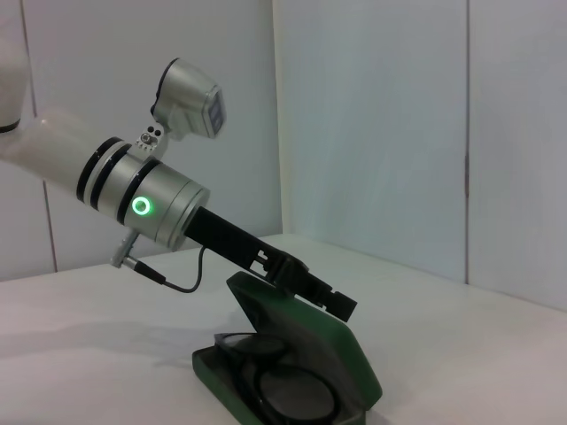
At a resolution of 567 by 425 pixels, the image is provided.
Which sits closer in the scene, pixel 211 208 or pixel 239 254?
pixel 239 254

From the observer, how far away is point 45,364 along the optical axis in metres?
0.508

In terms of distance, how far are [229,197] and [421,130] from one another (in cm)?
38.2

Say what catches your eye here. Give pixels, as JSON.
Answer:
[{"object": "green glasses case", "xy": [359, 367]}, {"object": "thin cable", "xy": [178, 285]}, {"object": "black glasses", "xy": [282, 383]}]

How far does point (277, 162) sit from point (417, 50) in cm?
37.9

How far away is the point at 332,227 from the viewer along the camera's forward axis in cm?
90.5

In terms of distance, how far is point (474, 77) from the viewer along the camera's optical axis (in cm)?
62.5

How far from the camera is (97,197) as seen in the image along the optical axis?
40.7 cm

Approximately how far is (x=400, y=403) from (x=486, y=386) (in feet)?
0.263

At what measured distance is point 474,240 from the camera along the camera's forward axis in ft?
2.182

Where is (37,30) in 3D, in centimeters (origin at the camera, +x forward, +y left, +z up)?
(73.0, 33.9, 24.7)

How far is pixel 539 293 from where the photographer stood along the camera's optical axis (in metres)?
0.607

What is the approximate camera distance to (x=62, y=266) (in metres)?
0.806

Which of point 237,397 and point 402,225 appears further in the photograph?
point 402,225

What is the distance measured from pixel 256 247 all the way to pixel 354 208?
1.500 ft

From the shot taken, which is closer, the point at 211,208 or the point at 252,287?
the point at 252,287

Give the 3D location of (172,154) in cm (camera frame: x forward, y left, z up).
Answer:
(87.5, 19.1, 9.7)

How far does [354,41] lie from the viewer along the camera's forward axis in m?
0.785
